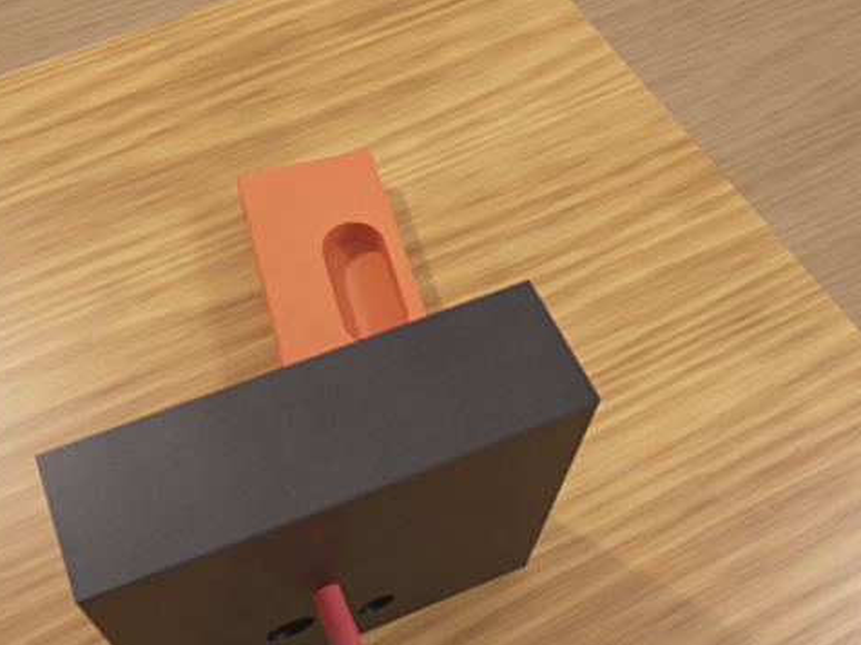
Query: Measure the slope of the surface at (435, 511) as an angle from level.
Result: 90°
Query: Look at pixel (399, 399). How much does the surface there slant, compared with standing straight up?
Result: 90°
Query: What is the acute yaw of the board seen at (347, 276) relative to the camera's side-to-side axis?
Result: 74°
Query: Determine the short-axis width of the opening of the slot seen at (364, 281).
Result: 22mm
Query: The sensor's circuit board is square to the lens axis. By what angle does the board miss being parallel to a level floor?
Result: 32°
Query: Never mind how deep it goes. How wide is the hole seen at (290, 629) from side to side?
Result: 14mm
